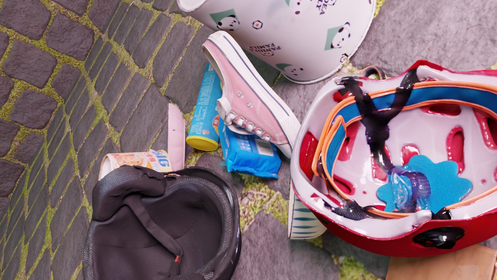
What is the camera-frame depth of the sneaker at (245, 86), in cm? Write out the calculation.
Edge pixels: (202, 47), (290, 158)
Actual span across the view ≈ 22.1 cm
Apparent span = √((290 − 202)² + (158 − 47)²) = 142 px
Focal length ≈ 360 px
Depth = focal length × actual span / apparent span = 360 × 22.1 / 142 = 56.0 cm
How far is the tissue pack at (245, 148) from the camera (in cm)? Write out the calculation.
Edge pixels: (218, 132), (280, 163)
Actual span across the view ≈ 12.4 cm
Apparent span = √((280 − 218)² + (163 − 132)²) = 69 px
Depth = focal length × actual span / apparent span = 360 × 12.4 / 69 = 64.7 cm
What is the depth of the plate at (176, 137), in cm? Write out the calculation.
Edge pixels: (176, 106), (174, 171)
Actual span across the view ≈ 14.9 cm
Apparent span = √((176 − 174)² + (171 − 106)²) = 65 px
Depth = focal length × actual span / apparent span = 360 × 14.9 / 65 = 82.5 cm
